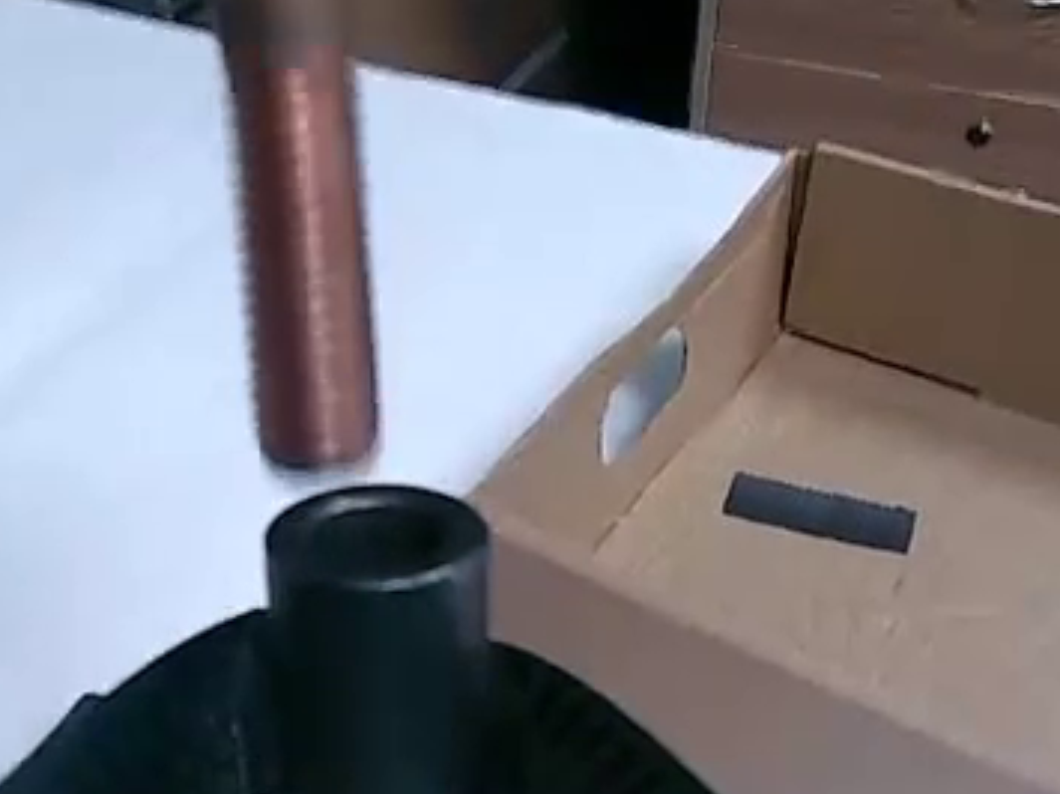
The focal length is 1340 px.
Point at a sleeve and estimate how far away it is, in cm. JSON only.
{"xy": [380, 699], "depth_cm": 12.2}
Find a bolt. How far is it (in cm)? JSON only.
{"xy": [291, 207], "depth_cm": 10.4}
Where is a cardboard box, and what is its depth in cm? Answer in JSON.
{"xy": [852, 747], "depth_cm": 26.2}
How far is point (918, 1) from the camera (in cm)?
135.2
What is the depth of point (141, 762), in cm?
11.3
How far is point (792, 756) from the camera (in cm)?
27.3
